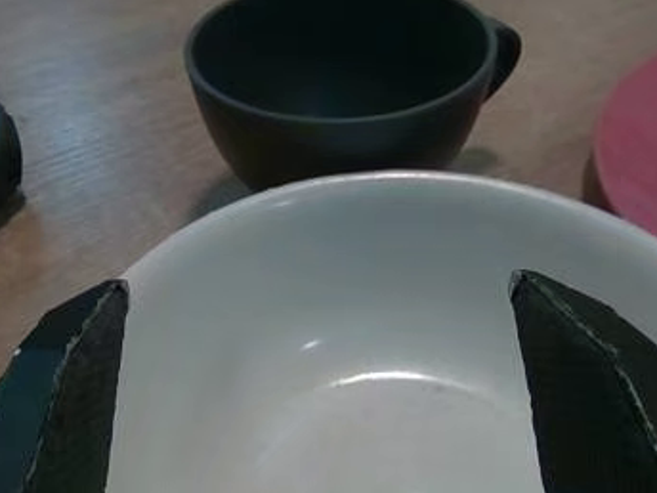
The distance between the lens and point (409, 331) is 0.213 m.
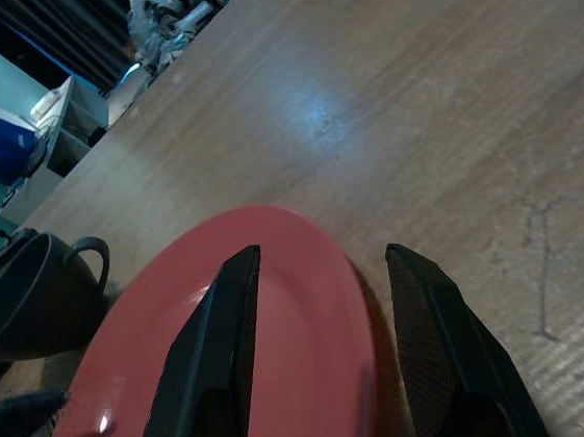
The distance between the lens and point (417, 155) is 0.201 m.
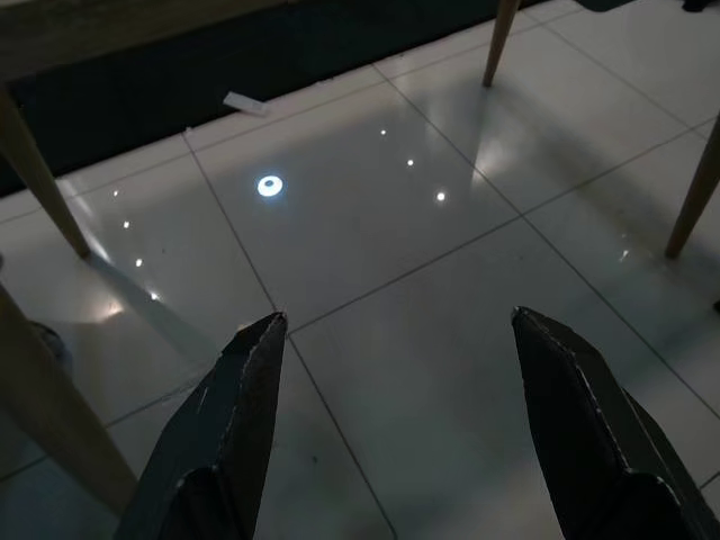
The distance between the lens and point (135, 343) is 0.854 m.
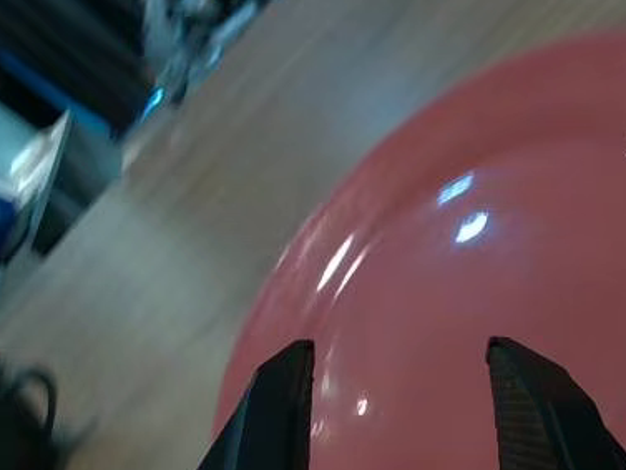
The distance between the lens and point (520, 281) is 0.202 m.
